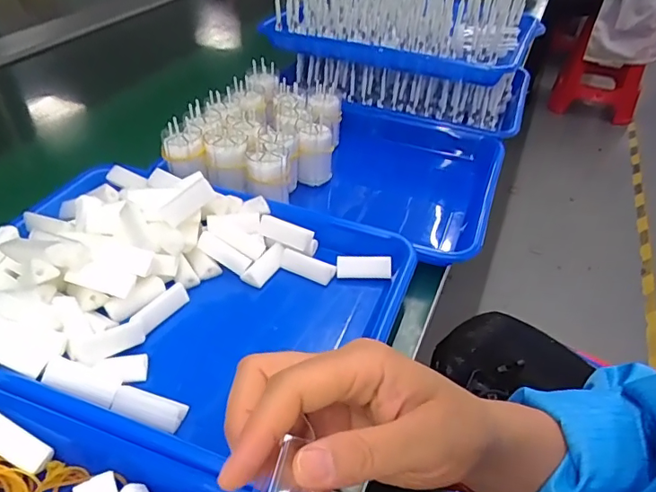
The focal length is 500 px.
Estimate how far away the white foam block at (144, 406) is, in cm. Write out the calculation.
Edges: (113, 397), (182, 421)
Real size: about 4.7 cm
Size in the image = sqrt((182 - 113)^2 + (421 - 397)^2) = 73 px
Depth = focal length * real size / size in the image = 500 * 4.7 / 73 = 32.2 cm
